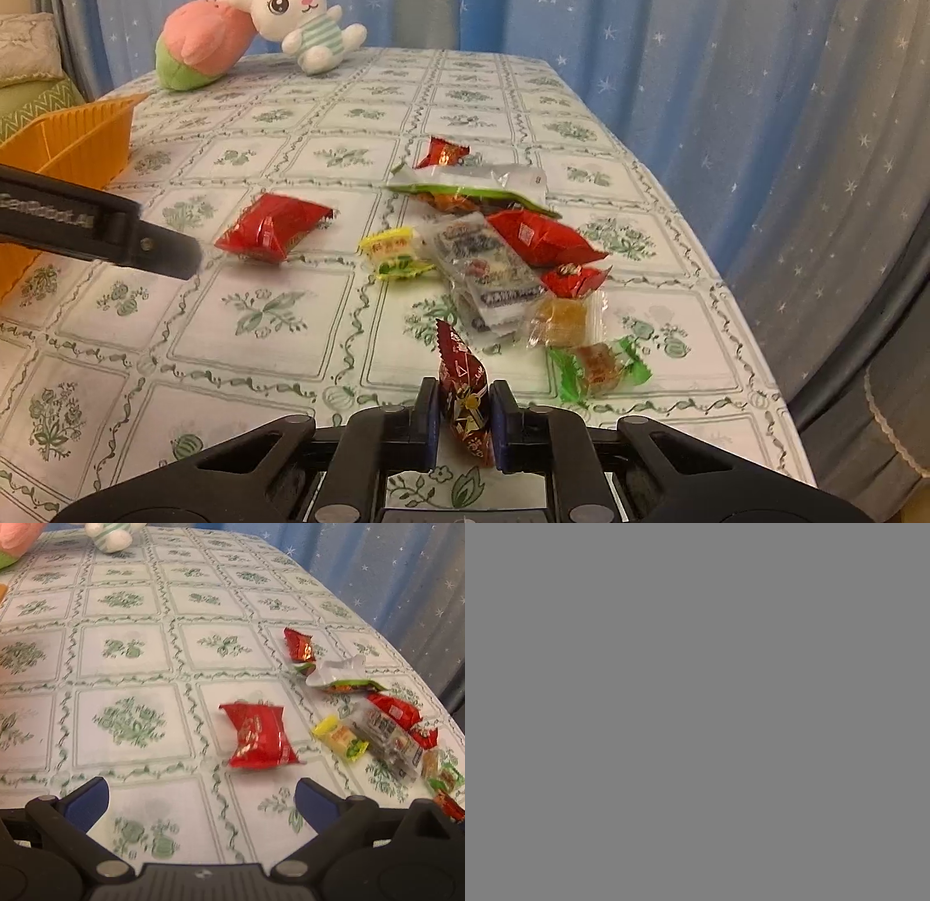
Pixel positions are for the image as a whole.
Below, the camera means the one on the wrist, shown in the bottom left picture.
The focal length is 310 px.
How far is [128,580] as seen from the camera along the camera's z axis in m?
0.356

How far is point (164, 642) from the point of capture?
0.936 feet

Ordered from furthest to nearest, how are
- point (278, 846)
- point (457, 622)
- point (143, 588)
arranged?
1. point (457, 622)
2. point (143, 588)
3. point (278, 846)

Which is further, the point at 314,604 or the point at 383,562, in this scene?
the point at 383,562

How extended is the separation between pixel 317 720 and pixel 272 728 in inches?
3.02

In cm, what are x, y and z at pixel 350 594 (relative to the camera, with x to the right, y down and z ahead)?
(35.9, -34.7, 82.3)

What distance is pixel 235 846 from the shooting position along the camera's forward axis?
172mm

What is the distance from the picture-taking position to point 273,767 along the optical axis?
199mm

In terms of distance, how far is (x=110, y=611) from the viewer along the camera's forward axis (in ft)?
0.986

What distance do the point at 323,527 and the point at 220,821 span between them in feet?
2.631

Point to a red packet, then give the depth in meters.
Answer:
[261, 738], 0.198 meters

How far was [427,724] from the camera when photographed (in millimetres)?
300

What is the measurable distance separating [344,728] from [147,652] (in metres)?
0.187

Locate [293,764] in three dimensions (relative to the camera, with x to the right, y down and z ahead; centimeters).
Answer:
(4.6, 3.9, 22.3)

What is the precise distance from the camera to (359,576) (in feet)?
2.546

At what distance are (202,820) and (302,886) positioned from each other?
13.0 cm

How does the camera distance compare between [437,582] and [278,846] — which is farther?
[437,582]

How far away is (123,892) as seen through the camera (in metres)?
0.051
